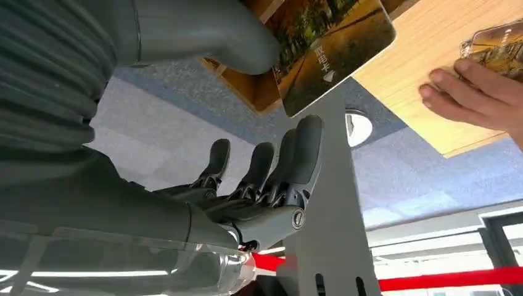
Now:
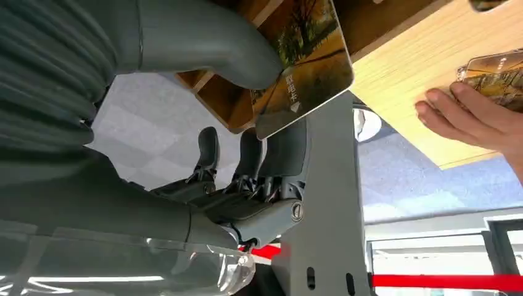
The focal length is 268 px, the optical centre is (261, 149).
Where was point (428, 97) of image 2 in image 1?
[431, 79]
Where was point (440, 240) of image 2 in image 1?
[438, 241]
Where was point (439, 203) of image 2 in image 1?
[434, 204]
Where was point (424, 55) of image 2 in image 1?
[428, 33]
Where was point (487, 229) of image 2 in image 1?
[483, 226]
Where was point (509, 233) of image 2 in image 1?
[505, 228]
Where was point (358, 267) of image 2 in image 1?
[366, 270]
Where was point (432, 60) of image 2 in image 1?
[436, 37]
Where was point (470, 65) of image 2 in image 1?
[475, 39]
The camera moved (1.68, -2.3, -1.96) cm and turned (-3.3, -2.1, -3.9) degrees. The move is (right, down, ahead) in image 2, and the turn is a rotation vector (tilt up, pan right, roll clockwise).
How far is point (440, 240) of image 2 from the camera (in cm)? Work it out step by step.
In image 1: (438, 241)
Lens distortion: small
Corrected for the turn = (438, 241) rotated by (3.3, 2.1, 3.9) degrees = (443, 238)
Parallax in x = 443 - 440 = 3 px, too small to triangulate
Depth ≈ 282.0 cm
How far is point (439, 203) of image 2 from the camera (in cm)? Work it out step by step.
In image 1: (434, 204)
Lens distortion: small
Corrected for the turn = (434, 204) rotated by (3.3, 2.1, 3.9) degrees = (442, 201)
Parallax in x = 442 - 439 = 3 px, too small to triangulate
Depth ≈ 244.4 cm
